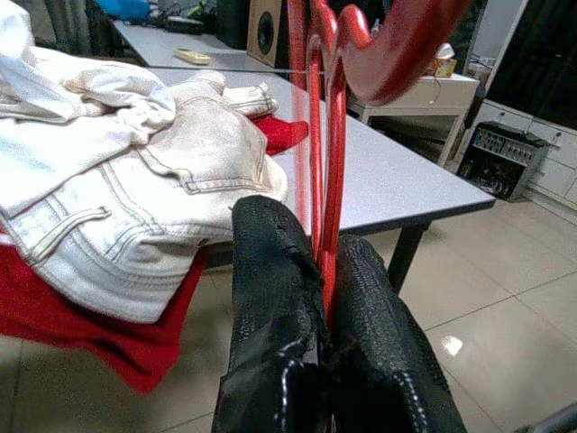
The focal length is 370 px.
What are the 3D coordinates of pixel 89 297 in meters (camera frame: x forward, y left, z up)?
(0.239, 0.130, -0.055)

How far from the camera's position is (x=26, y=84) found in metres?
0.28

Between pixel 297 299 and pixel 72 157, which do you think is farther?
pixel 72 157

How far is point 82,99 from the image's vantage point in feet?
1.16

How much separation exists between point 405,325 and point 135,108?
345 mm

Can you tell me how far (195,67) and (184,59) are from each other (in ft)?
0.32

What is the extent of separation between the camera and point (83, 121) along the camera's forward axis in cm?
30.3

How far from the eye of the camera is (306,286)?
0.209 feet

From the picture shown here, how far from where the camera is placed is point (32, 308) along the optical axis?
0.24m

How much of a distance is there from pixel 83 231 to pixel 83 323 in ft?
0.24

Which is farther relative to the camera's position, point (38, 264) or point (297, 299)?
point (38, 264)

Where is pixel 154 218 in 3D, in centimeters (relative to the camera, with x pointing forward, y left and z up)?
(24.4, 8.9, -0.4)

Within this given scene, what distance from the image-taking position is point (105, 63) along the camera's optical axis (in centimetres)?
36.0

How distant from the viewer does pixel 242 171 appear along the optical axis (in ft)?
1.09

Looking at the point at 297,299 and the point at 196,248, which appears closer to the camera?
the point at 297,299

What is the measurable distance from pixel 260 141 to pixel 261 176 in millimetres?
64

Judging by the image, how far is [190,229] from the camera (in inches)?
10.37
